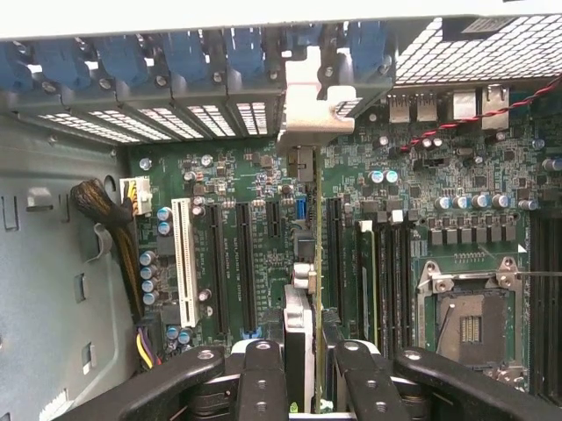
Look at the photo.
Q1. Please report the distance between the lens and point (x=350, y=275). Report lengths in centimetres. No need to be exact.
A1. 24 centimetres

Q2. Looking at this photo, what's the depth of the gpu at (x=300, y=342), in centimetres? No need to be exact.
A2. 13 centimetres

Q3. What is the depth value of point (x=558, y=300), in centimetres? No need to be exact.
A3. 25 centimetres

Q4. What depth would a depth sensor at the camera report for point (x=184, y=246), in centimetres? No need to be exact.
A4. 23 centimetres

